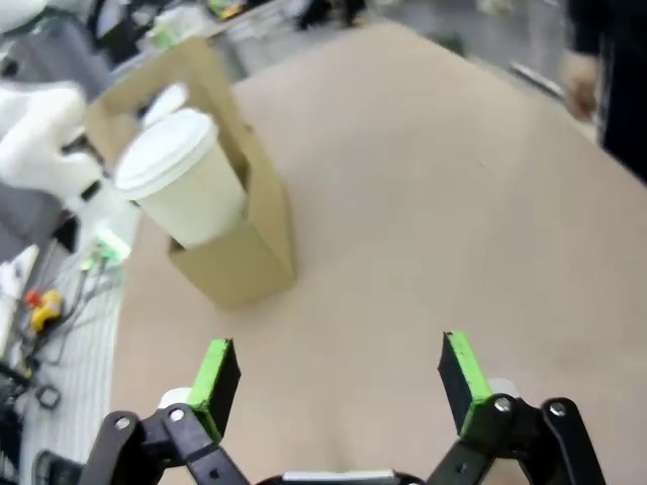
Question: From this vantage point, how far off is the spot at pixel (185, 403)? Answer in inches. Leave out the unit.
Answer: 3.8

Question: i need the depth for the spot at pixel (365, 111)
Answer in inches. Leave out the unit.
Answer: 20.1

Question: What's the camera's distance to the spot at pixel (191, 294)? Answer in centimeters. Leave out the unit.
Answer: 39.5

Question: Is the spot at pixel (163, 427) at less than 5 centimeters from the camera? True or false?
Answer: false

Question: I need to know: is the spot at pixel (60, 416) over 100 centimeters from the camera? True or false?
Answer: false

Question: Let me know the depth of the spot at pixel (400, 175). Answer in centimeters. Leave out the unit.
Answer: 39.2

